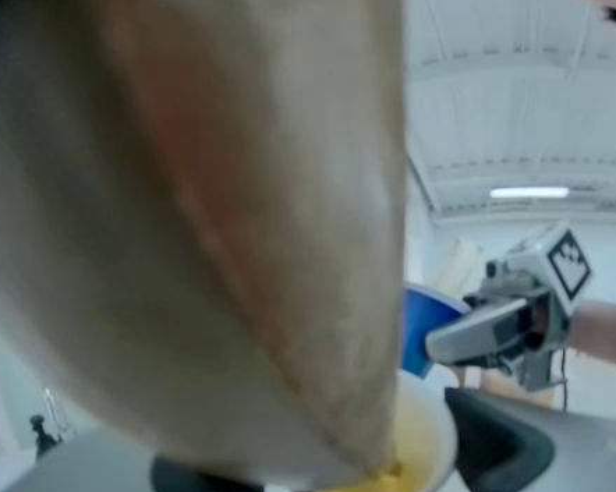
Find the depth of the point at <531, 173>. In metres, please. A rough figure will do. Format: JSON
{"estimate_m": 1.8}
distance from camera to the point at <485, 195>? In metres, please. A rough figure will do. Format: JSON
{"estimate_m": 2.8}
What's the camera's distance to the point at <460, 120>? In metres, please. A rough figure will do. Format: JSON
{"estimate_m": 1.7}
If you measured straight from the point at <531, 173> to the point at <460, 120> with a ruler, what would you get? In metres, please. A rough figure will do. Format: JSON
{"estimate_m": 1.3}
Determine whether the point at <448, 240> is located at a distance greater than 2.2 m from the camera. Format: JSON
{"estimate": true}
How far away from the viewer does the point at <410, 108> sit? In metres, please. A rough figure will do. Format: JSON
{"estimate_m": 1.8}
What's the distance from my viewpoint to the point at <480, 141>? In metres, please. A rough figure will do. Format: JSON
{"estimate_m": 1.9}
